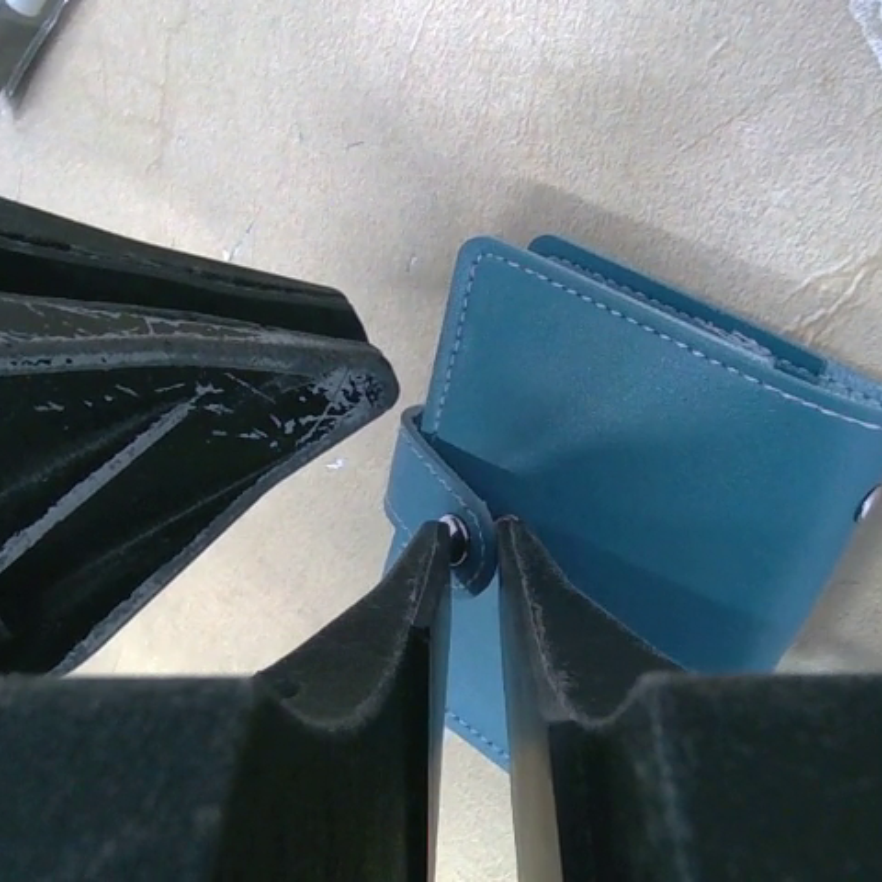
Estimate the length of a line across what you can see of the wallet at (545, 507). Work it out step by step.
True span ≈ 7.9 cm
Edges: (397, 441), (802, 622)
Apparent span = √((802 - 397)² + (622 - 441)²) = 444 px
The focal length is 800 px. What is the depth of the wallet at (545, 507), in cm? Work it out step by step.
Depth = focal length × true span / apparent span = 800 × 7.9 / 444 = 14.2 cm
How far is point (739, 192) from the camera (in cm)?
12.9
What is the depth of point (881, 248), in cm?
12.0
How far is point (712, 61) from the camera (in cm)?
12.7
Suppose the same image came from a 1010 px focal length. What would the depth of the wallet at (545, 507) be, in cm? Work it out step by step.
Depth = focal length × true span / apparent span = 1010 × 7.9 / 444 = 18.0 cm
